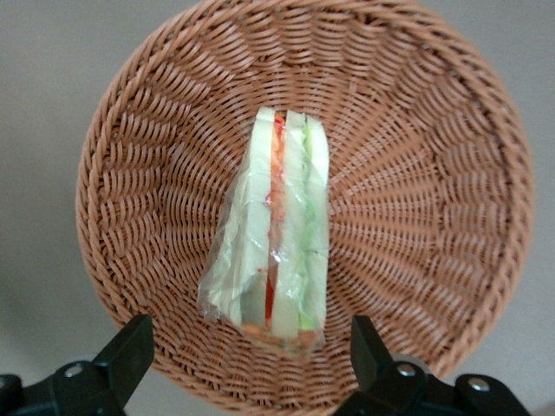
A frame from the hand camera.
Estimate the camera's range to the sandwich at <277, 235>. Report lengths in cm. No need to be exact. About 16cm
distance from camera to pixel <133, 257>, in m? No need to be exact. About 0.25m
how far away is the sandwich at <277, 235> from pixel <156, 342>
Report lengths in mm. About 147mm
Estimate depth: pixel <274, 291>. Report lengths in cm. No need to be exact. About 15cm
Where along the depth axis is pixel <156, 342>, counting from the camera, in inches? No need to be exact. About 10in
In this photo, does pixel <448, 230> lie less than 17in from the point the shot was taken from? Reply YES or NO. YES
